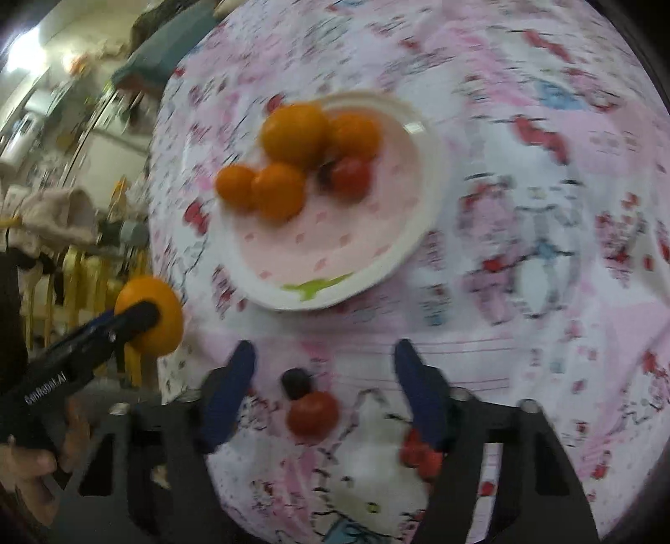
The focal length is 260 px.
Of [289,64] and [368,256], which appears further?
[289,64]

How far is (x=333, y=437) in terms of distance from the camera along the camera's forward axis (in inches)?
6.06

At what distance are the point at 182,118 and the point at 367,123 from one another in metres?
0.353

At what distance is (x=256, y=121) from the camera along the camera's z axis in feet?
0.845

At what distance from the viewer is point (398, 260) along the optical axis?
13.5cm

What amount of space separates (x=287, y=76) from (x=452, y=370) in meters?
0.356

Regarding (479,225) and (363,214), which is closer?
(479,225)

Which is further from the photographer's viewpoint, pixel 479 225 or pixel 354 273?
pixel 354 273

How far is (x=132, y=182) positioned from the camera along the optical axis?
151.9cm

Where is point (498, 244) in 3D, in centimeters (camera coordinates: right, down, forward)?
(9.7, -1.9, 12.0)

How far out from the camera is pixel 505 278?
118 mm

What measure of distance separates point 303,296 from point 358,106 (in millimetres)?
165

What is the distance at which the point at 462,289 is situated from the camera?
13.1 centimetres

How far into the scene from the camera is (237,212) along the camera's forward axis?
22.6 centimetres

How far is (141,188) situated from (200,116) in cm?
168.3

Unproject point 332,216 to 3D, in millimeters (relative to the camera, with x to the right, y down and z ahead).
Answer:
(5, -48, 195)

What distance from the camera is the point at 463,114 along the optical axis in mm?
142
